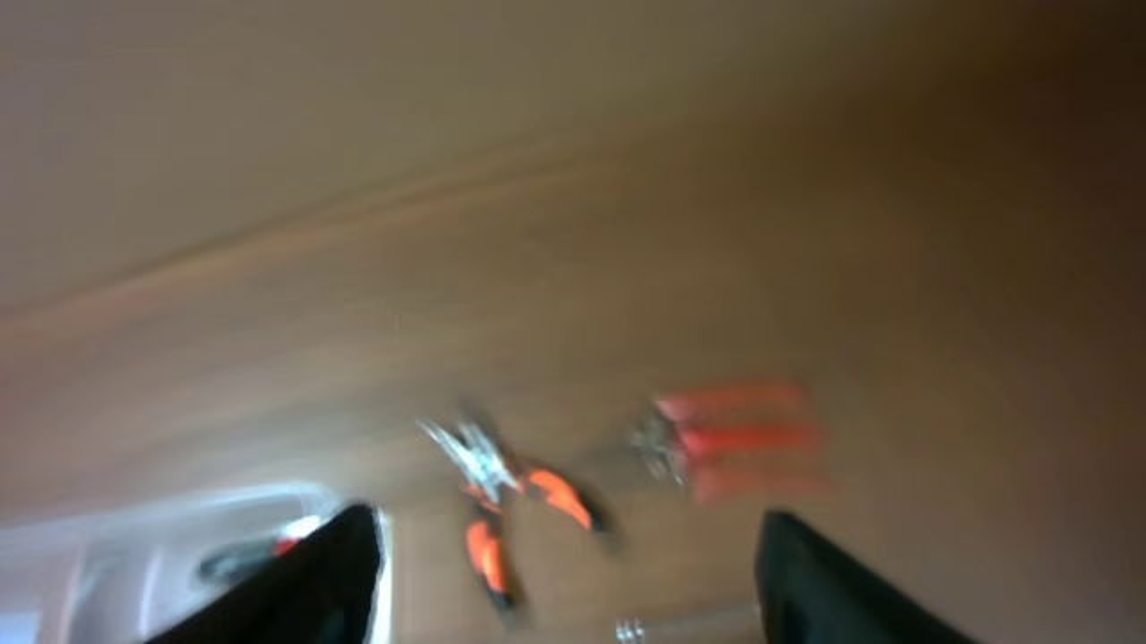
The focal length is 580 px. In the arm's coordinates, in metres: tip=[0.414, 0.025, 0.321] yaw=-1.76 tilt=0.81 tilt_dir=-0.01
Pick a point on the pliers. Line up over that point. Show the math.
Pliers: pixel (706, 426)
Where the gripper would land: (659, 540)
Offset right in the image ≈ 0.039 m
Offset up in the image ≈ 0.079 m
Image right, in the arm's axes = (cos(yaw), sin(yaw)) = (cos(-1.76), sin(-1.76)) = (-0.188, -0.982)
Image up, in the arm's axes = (-sin(yaw), cos(yaw)) = (0.982, -0.188)
Move = offset right * image right + offset up * image up = 0.039 * (-0.188, -0.982) + 0.079 * (0.982, -0.188) = (0.070, -0.053) m
Target = tip + move = (0.414, 0.025) + (0.070, -0.053) = (0.484, -0.028) m
Length of the move = sqrt(0.070^2 + (-0.053)^2) = 0.088 m
Lined up before moving (within 0.02 m)? 0.088 >= 0.02, so no
